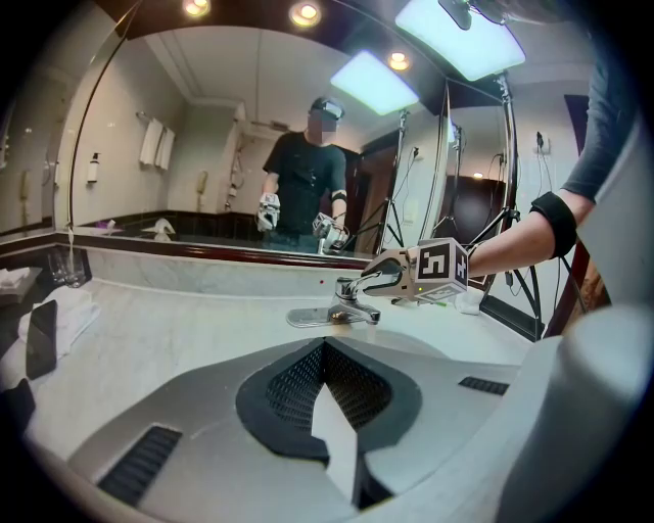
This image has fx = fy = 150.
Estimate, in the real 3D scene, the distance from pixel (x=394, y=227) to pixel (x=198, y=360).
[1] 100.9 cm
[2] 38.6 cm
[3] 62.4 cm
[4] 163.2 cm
1
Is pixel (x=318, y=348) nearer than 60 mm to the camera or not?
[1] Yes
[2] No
2
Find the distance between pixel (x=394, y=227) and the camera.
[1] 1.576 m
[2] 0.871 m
2
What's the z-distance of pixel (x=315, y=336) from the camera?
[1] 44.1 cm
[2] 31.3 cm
2
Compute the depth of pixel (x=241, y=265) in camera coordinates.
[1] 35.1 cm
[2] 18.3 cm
1
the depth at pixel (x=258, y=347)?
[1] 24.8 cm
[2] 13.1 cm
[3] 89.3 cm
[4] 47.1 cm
1
